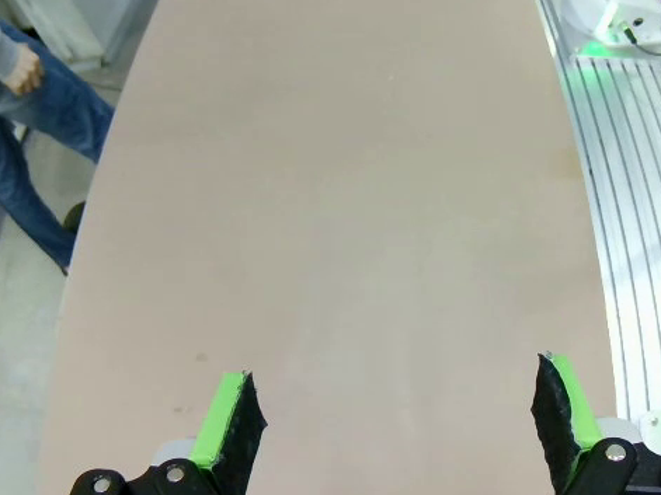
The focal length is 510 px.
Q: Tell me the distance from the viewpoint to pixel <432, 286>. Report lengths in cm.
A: Close to 49.8 centimetres.
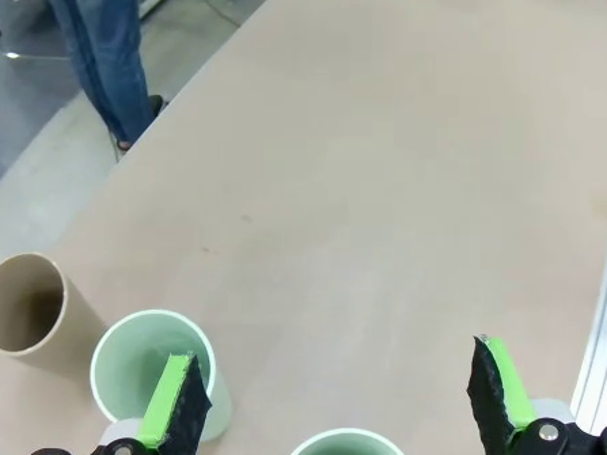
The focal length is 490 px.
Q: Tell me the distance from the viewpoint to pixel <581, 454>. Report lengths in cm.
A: Close to 8.8 centimetres.
